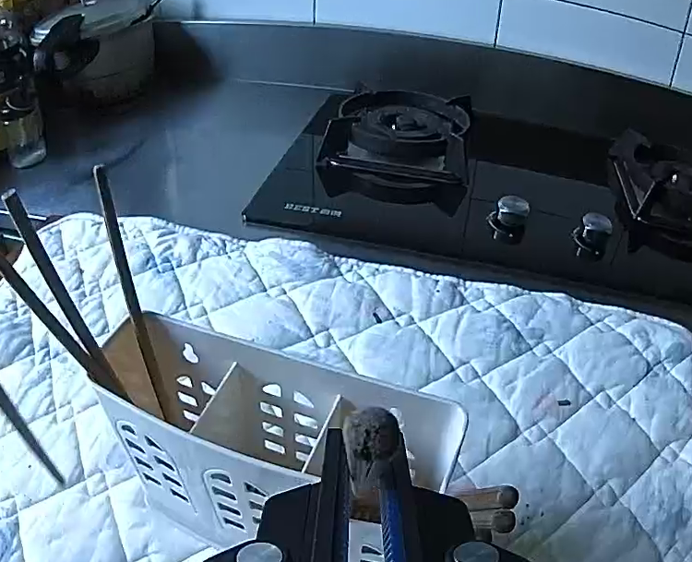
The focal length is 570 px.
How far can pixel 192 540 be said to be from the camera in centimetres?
35.0

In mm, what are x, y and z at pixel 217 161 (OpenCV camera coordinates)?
(-186, -174, 797)

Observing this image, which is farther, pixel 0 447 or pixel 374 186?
pixel 374 186

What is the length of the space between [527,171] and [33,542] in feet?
2.51

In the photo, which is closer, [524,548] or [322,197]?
[524,548]

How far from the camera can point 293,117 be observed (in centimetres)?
91.6

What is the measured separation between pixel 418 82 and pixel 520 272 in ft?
1.63

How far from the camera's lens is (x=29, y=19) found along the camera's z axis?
3.010 ft

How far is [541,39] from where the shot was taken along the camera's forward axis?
0.89 metres

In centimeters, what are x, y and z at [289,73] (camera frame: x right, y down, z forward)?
(-10.8, -39.3, 102.3)

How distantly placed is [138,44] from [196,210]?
0.45 metres

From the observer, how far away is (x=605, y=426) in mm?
426

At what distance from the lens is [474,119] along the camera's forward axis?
0.94 metres

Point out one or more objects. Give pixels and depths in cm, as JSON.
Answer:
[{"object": "dark-tipped wooden utensil", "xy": [372, 440], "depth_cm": 12.3}, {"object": "white slotted plastic caddy", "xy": [210, 463], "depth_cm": 26.2}]

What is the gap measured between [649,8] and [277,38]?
0.67 meters

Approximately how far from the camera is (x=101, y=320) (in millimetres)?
510

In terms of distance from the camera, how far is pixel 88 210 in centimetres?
70.1
